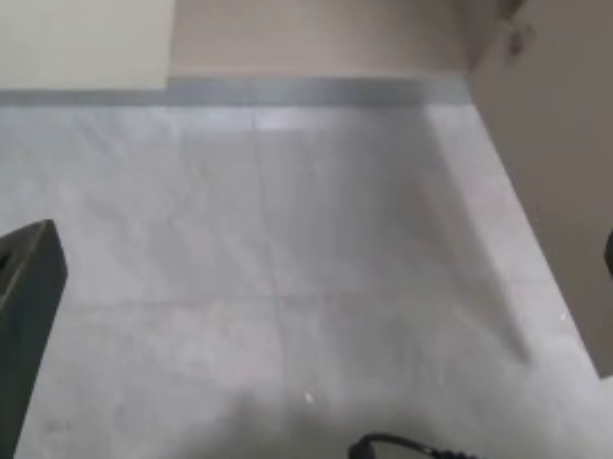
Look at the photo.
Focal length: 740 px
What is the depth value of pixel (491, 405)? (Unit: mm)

approx. 887 mm

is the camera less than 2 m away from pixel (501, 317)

yes

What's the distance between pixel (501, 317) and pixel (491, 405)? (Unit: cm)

approx. 11.8 cm

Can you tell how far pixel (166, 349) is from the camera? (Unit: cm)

approx. 82.3 cm

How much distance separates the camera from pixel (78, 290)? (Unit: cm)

approx. 82.7 cm

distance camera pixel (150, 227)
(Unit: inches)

approx. 34.7 in

